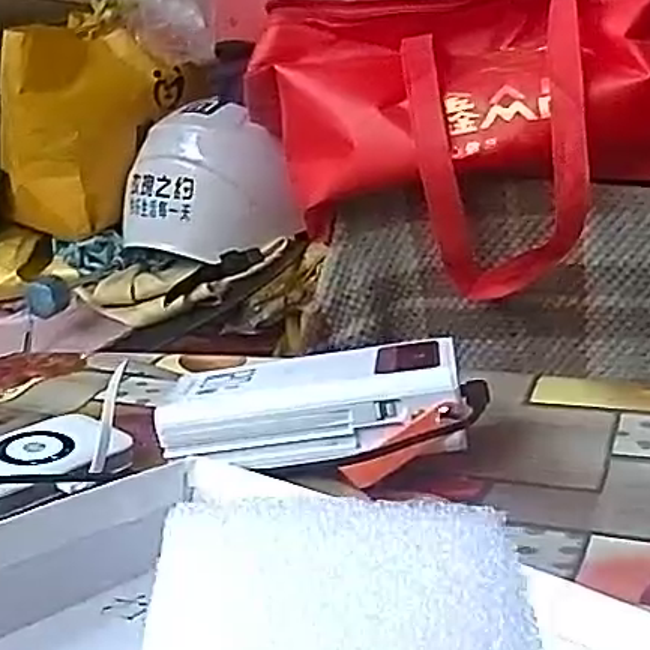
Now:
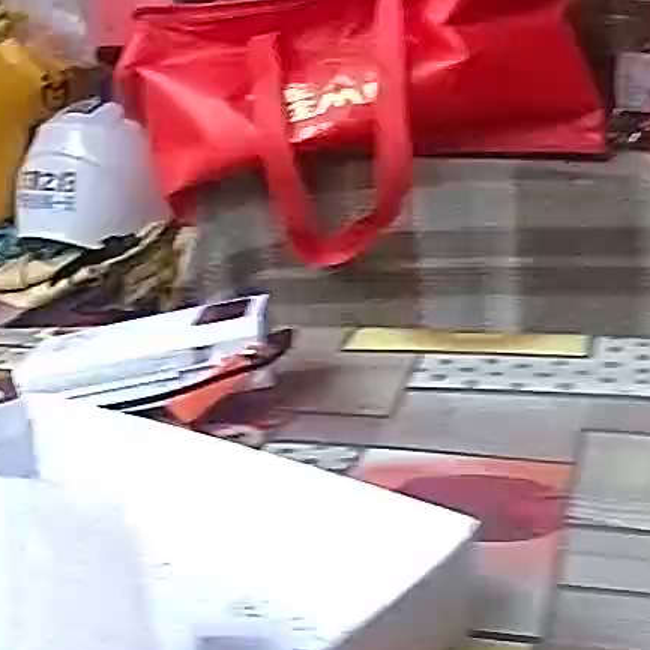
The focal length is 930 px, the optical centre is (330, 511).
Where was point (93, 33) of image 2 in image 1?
[212, 27]
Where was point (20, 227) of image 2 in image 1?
[127, 235]
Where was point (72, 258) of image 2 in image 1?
[188, 273]
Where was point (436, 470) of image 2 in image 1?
out of view
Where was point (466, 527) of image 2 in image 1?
out of view
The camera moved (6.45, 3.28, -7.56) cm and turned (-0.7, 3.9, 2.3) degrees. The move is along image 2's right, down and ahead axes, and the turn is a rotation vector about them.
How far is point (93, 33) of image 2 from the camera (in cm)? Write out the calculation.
Same point in image 1: (212, 27)
Lens distortion: too large to triangulate
Depth ~ 88.7 cm
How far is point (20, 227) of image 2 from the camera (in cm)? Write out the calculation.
Same point in image 1: (127, 235)
Lens distortion: too large to triangulate
Depth ~ 93.3 cm
